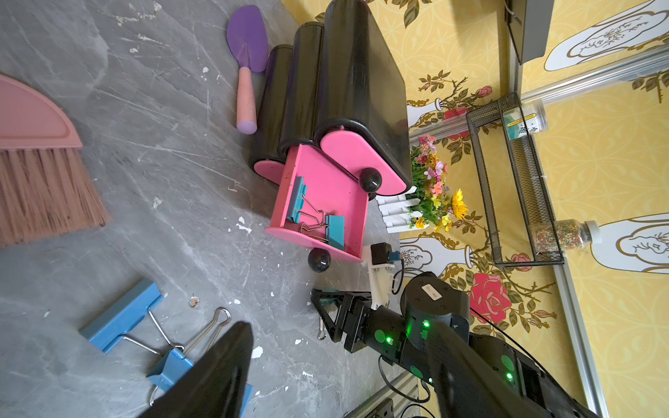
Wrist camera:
* **fingers closest to the purple trowel or the pink hand broom at [68, 203]:** the pink hand broom
